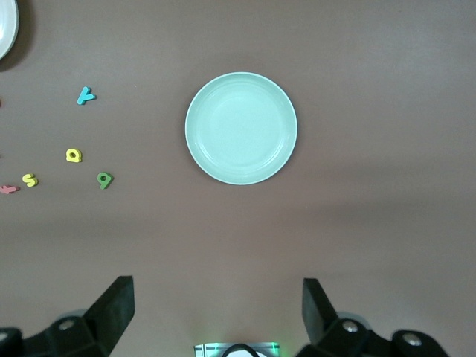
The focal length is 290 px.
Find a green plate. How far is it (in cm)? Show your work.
Position in the image: (241, 127)
Opposite edges: (184, 128), (297, 128)
Size in the image = 297 - 184 = 113 px
Real size ≈ 19.9 cm
Distance from the camera = focal length * real size / size in the image = 290 * 19.9 / 113 = 51.1 cm
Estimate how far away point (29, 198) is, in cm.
57.5
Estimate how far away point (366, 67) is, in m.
0.50
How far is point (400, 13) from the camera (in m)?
0.48
